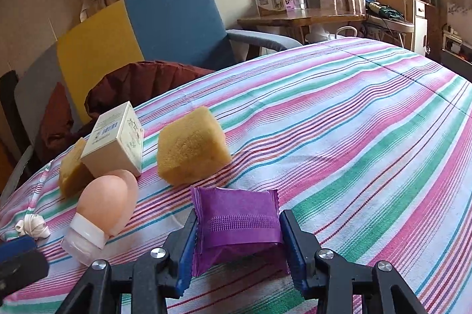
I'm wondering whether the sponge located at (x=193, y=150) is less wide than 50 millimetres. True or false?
false
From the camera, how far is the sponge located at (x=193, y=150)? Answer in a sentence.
It's about 157 millimetres away.
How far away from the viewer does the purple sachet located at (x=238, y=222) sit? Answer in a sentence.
It's roughly 98 millimetres from the lens.
